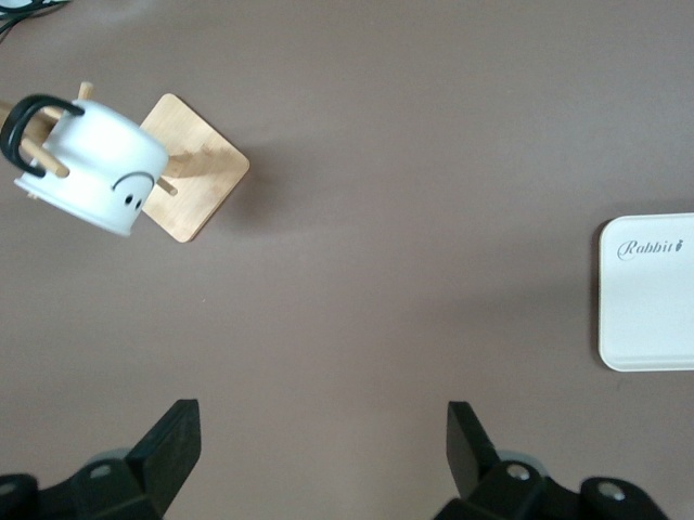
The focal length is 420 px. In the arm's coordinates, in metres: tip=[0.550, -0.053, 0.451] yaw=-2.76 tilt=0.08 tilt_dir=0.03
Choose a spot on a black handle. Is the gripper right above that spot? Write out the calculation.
Black handle: pixel (29, 105)
Going straight down, the gripper lands at: (366, 287)
Gap right in the picture ~ -0.224 m
Gap up in the picture ~ 0.172 m
Picture right, in the arm's axes = (cos(yaw), sin(yaw)) = (cos(-2.76), sin(-2.76)) = (-0.928, -0.372)
Picture up, in the arm's axes = (-sin(yaw), cos(yaw)) = (0.372, -0.928)
Move = gap right * picture right + gap up * picture up = -0.224 * (-0.928, -0.372) + 0.172 * (0.372, -0.928) = (0.272, -0.076) m
New position = tip + move = (0.550, -0.053) + (0.272, -0.076) = (0.822, -0.129) m
Distance to move = sqrt(0.272**2 + (-0.076)**2) = 0.282 m
Lined up (within 0.02 m)? 0.282 >= 0.02, so no
